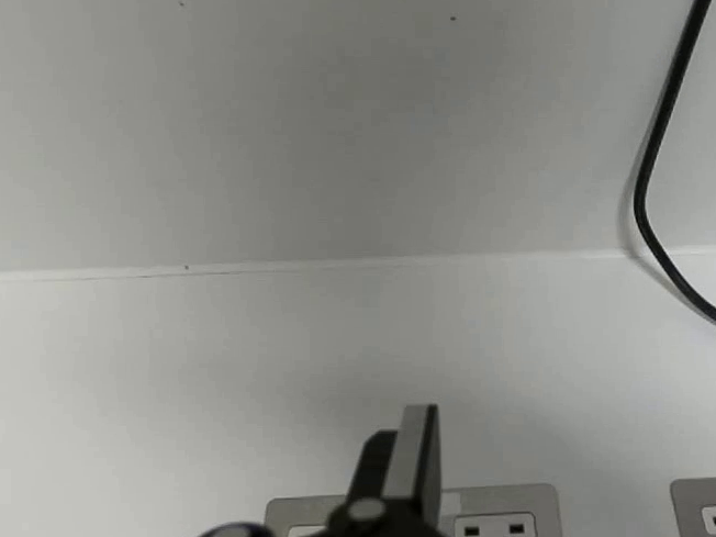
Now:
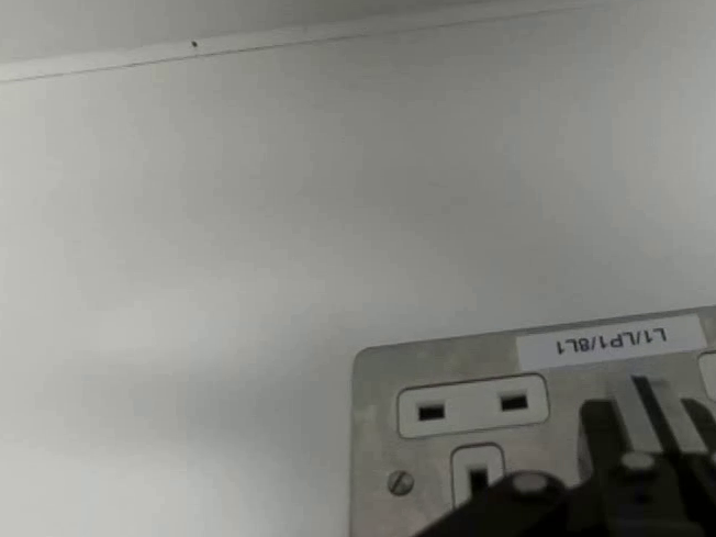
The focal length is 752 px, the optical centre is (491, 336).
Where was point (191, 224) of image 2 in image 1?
[175, 404]
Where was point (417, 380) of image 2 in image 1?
[301, 521]
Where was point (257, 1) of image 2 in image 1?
[228, 247]
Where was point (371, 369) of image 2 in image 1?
[277, 512]
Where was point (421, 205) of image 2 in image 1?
[317, 404]
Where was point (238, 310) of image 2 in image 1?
[201, 467]
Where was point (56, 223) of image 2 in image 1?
[90, 395]
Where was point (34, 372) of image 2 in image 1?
[77, 499]
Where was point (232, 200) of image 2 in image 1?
[202, 389]
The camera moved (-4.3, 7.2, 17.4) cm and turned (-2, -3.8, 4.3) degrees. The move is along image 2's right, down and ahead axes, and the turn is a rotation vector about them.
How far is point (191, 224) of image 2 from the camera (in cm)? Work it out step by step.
Match in image 1: (175, 404)
Lens distortion: small
Corrected for the turn = (175, 404) rotated by (2, 3.8, -4.3) degrees = (238, 397)
Parallax in y = 397 - 224 = 173 px
Pixels from centre = 397 - 336 = 61 px
Depth = (focal length * move down - pixels from centre * move ahead) / parallax = (752 * 7.2 - 61 * 17.4) / 173 = (5414.4 - 1061.4) / 173 = 4353 / 173 = 25.2 cm
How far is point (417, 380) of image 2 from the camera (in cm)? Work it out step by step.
Match in image 1: (301, 521)
Lens distortion: small
Corrected for the turn = (301, 521) rotated by (2, 3.8, -4.3) degrees = (368, 503)
Parallax in y = 503 - 380 = 123 px
Pixels from centre = 503 - 336 = 167 px
Depth = (focal length * move down - pixels from centre * move ahead) / parallax = (752 * 7.2 - 167 * 17.4) / 123 = (5414.4 - 2905.8) / 123 = 2508.6 / 123 = 20.4 cm
